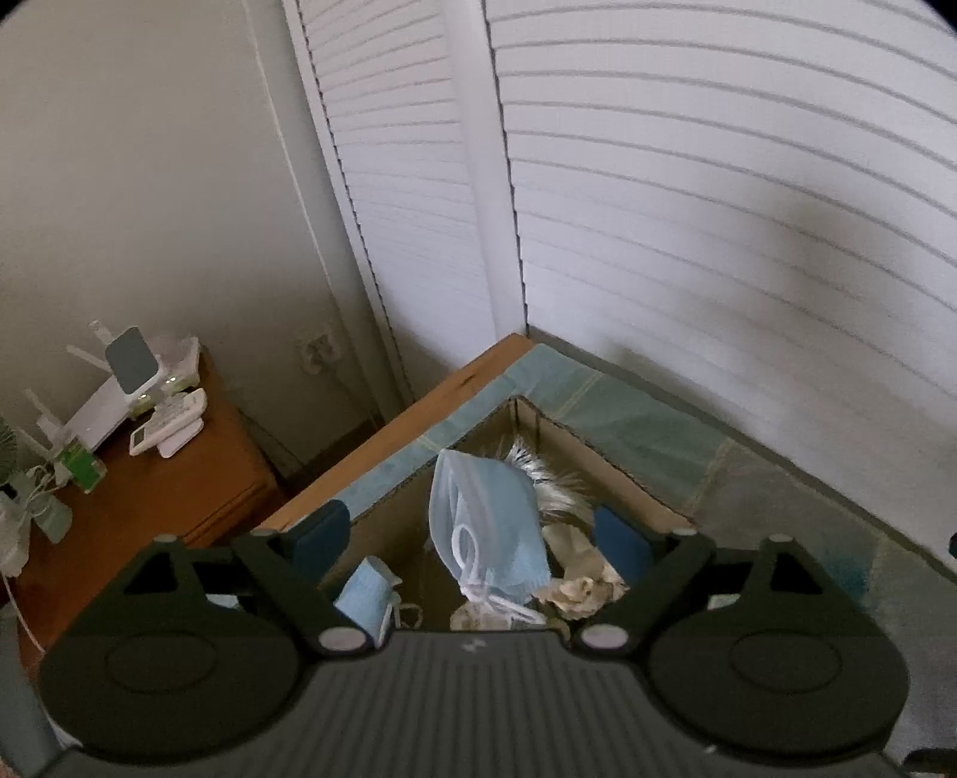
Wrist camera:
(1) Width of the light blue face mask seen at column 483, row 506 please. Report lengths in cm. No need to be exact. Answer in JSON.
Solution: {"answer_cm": 6}
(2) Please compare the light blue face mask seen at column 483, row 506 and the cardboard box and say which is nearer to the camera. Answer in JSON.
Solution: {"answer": "light blue face mask"}
